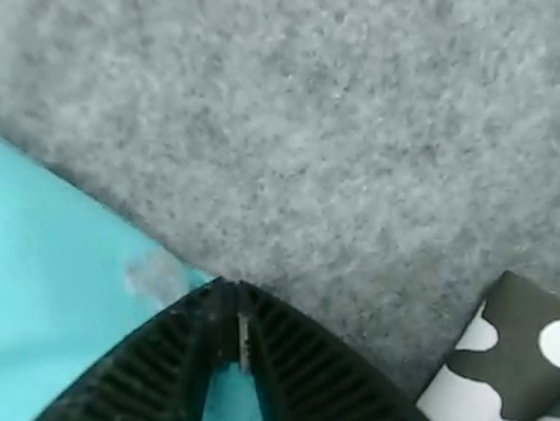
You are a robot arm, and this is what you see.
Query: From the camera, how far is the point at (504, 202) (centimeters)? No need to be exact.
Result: roughly 12 cm
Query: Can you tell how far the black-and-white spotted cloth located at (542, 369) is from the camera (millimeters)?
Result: roughly 113 mm
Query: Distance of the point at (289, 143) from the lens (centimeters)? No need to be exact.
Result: roughly 11 cm
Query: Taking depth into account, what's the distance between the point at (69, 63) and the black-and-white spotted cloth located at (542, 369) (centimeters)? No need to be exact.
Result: roughly 11 cm
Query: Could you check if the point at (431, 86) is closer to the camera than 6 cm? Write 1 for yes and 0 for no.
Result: 0
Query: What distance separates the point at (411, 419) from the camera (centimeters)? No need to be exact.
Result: roughly 9 cm
